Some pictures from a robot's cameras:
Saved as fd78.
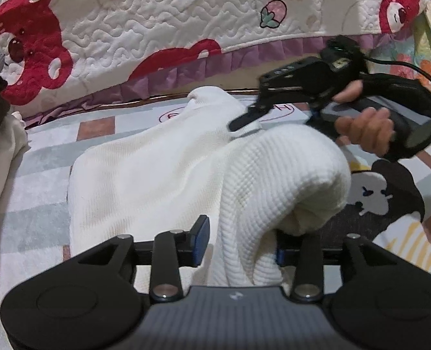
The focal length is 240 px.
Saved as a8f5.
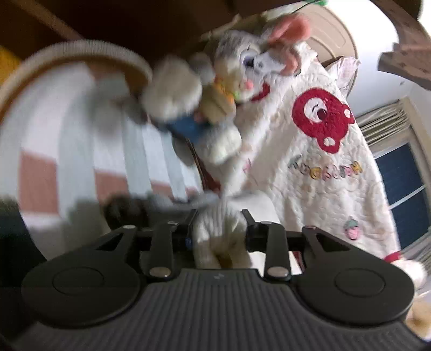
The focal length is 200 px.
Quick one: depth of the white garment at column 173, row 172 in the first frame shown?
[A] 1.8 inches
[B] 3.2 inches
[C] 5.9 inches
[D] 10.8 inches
[D] 10.8 inches
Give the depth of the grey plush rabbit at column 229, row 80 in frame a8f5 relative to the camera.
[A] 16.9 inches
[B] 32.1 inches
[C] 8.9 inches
[A] 16.9 inches
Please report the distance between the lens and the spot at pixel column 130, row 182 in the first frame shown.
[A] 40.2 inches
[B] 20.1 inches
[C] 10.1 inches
[C] 10.1 inches
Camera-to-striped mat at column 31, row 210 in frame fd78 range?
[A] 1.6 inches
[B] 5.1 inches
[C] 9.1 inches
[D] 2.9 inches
[C] 9.1 inches
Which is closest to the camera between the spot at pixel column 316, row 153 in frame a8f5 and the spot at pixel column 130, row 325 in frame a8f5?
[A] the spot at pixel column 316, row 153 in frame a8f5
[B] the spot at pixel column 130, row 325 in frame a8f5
[B] the spot at pixel column 130, row 325 in frame a8f5
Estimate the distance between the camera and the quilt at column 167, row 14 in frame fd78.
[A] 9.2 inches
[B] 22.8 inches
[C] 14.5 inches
[C] 14.5 inches
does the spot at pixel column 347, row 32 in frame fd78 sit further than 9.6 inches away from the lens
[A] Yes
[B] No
[A] Yes
